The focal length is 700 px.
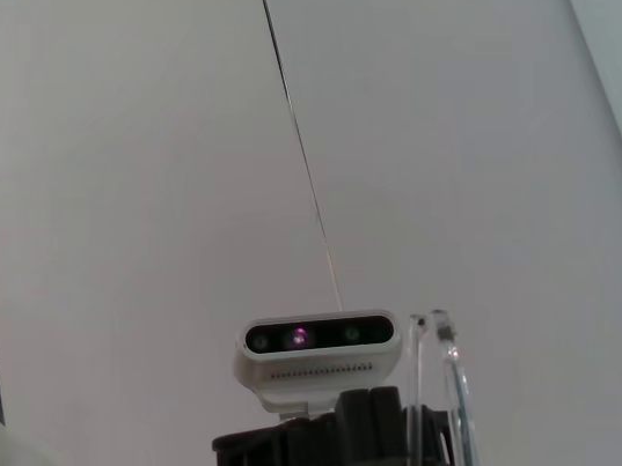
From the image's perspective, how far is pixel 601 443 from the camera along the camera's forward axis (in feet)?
2.405

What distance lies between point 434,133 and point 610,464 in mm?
387

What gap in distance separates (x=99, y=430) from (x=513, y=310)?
44.7cm

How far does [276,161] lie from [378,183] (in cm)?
11.3

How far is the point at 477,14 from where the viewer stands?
2.586 feet

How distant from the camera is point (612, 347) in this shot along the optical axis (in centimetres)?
74.6

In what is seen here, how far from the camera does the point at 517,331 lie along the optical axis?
0.745 metres

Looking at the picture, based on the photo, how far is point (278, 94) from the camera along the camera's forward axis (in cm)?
77.1

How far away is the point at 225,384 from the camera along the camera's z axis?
0.727m

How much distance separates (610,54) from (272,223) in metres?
0.397

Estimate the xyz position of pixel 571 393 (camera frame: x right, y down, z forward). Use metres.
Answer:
(0.269, 0.167, 0.739)

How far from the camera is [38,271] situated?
0.739 metres

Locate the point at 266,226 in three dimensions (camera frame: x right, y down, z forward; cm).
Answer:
(-4.7, -0.7, 75.1)

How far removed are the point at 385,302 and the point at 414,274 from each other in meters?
0.043

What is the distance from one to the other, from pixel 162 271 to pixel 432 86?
356 millimetres

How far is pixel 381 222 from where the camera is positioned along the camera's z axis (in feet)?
2.478

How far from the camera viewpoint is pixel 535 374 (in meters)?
0.740

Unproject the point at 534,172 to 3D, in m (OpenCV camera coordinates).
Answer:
(0.242, -0.065, 0.768)
